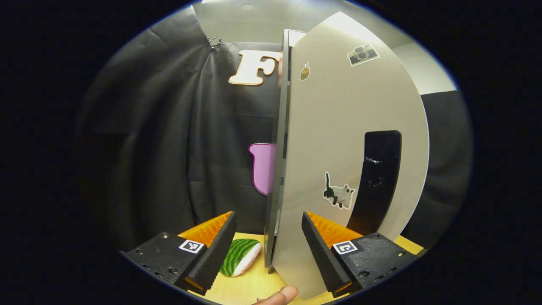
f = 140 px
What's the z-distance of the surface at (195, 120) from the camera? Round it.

0.55 m

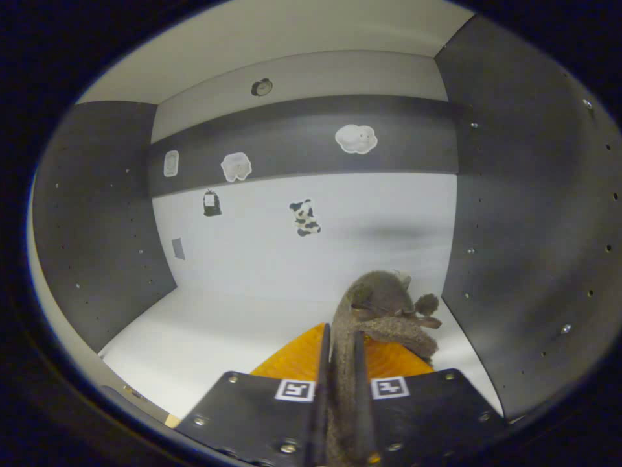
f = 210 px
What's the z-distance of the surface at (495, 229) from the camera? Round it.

0.14 m

